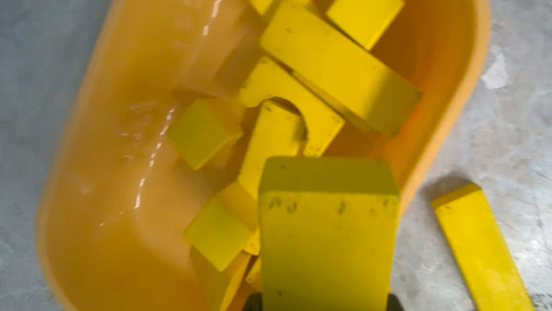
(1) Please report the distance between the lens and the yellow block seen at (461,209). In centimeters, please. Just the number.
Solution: 19.2
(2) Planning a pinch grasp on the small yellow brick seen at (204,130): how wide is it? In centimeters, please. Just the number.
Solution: 4.0
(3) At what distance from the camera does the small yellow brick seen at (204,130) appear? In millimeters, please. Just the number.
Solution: 192
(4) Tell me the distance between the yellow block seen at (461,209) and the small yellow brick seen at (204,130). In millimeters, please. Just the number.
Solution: 160
